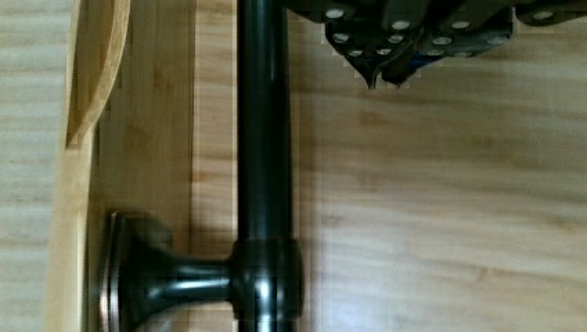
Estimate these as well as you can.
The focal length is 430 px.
**Checking: how far is the spot at pixel (562, 101) from my camera right now in m?**
It's roughly 0.216 m from the lens.

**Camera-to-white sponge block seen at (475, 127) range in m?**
No white sponge block in view, so I can't say.

**What depth would a depth sensor at the camera report for the handle bar seen at (260, 139) in m?**
Roughly 0.167 m from the viewpoint.

**Estimate the distance from the camera to the spot at pixel (200, 266). (in m)**
About 0.155 m.

